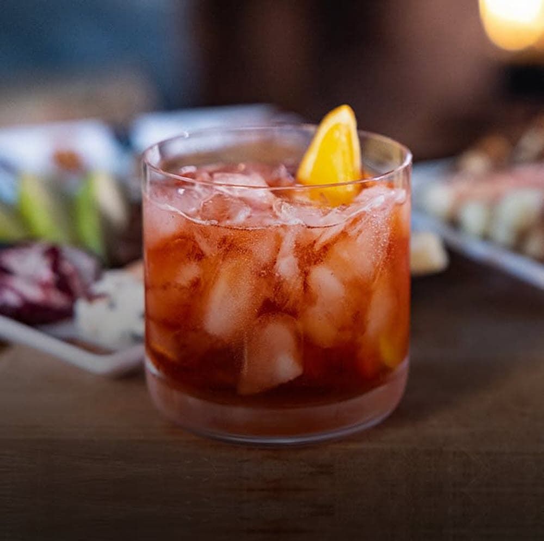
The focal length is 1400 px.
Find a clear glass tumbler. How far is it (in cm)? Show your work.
Position in the image: (273, 286)
Edge pixels: (249, 129), (300, 441)
Size in pixels = √((300 − 249)² + (441 − 129)²) = 316 px
Actual size ≈ 9.9 cm
Depth = focal length × actual size ÷ size in pixels = 1400 × 9.9 ÷ 316 = 43.9 cm
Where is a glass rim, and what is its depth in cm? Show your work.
Position in the image: (272, 127)
Edge pixels: (141, 153), (411, 160)
Size in pixels = √((411 − 141)² + (160 − 153)²) = 270 px
Actual size ≈ 8.9 cm
Depth = focal length × actual size ÷ size in pixels = 1400 × 8.9 ÷ 270 = 46.1 cm
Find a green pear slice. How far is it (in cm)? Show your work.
Position in the image: (100, 213)
Edge pixels: (100, 171), (100, 255)
Size in pixels = 255 − 171 = 84 px
Actual size ≈ 3.8 cm
Depth = focal length × actual size ÷ size in pixels = 1400 × 3.8 ÷ 84 = 63.3 cm
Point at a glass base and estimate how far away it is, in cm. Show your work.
Position in the image: (276, 417)
Edge pixels: (162, 413), (395, 406)
Size in pixels = √((395 − 162)² + (413 − 406)²) = 233 px
Actual size ≈ 7.5 cm
Depth = focal length × actual size ÷ size in pixels = 1400 × 7.5 ÷ 233 = 45.1 cm
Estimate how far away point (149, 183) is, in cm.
45.2
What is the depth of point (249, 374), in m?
0.436
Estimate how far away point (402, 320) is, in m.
0.459
